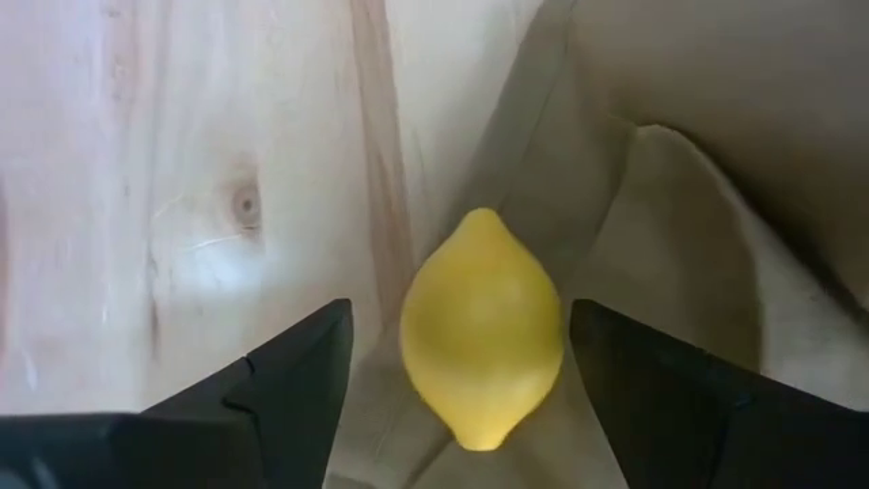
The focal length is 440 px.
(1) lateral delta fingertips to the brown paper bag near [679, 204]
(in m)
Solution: 0.054 m right
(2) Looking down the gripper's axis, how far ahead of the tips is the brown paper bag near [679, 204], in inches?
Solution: Approximately 0.6 in
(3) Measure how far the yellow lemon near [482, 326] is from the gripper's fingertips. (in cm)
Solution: Approximately 0.4 cm
